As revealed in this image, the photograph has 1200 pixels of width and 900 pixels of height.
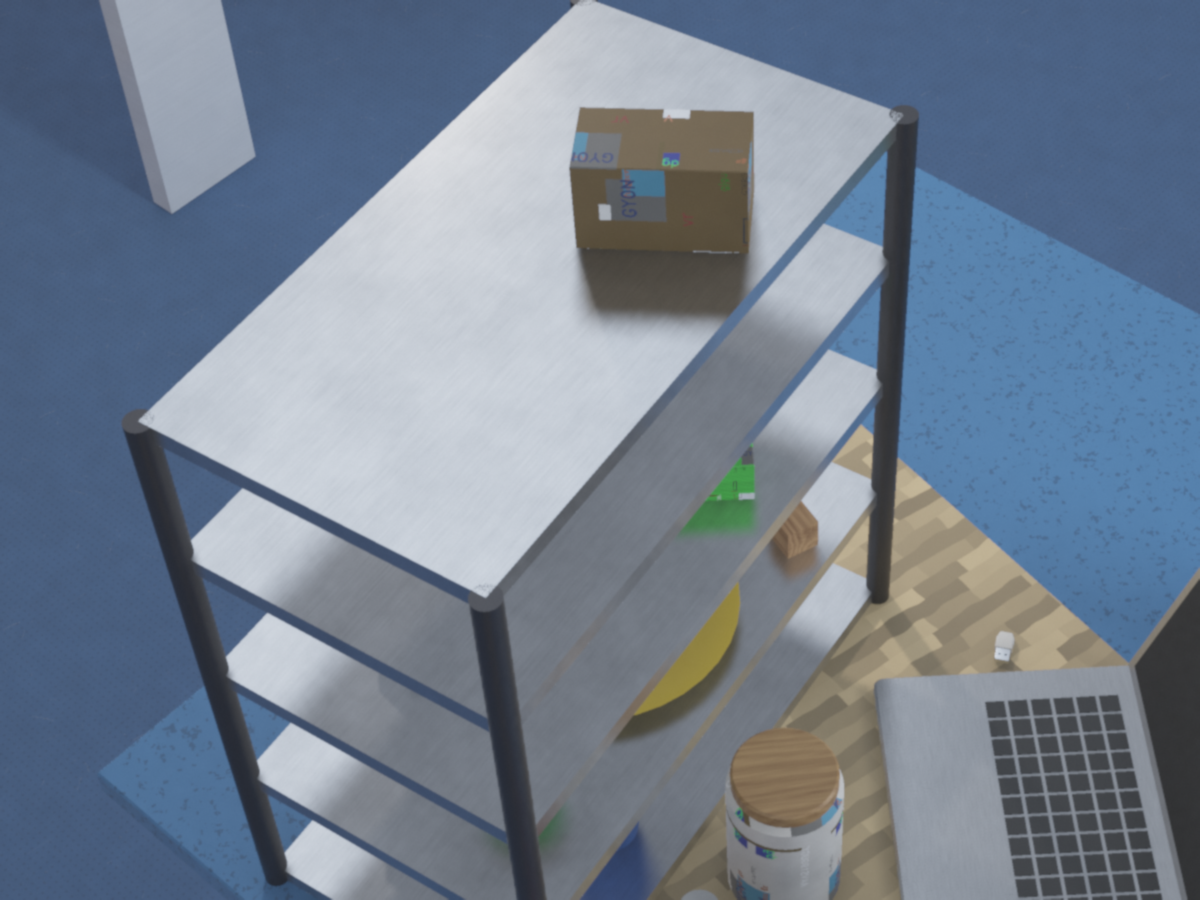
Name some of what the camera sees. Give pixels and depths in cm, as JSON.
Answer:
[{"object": "USB stick", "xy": [1004, 647], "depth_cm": 194.0}, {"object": "jar", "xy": [784, 817], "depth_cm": 167.3}]

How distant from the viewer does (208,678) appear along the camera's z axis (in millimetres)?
1621

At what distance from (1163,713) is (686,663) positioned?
0.40 metres

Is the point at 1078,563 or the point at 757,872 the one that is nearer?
the point at 757,872

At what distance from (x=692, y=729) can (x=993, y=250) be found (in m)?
0.76

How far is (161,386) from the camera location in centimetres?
340.8

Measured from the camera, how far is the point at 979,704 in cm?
189.7

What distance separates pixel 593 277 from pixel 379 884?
0.58m

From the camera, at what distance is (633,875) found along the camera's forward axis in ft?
5.91

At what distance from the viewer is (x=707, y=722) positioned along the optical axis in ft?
5.72

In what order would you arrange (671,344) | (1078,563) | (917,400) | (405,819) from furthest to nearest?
(917,400) → (1078,563) → (405,819) → (671,344)

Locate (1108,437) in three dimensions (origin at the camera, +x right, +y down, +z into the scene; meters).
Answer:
(0.473, -0.012, 2.103)

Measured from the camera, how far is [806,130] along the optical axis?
158.4 cm

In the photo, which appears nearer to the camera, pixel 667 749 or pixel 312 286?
pixel 312 286

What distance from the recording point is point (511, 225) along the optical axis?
1536 millimetres

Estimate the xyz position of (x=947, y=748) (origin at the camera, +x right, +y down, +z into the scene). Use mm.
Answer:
(287, 247, 1869)

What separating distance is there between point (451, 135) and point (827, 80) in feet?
7.50

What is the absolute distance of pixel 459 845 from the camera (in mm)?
1675
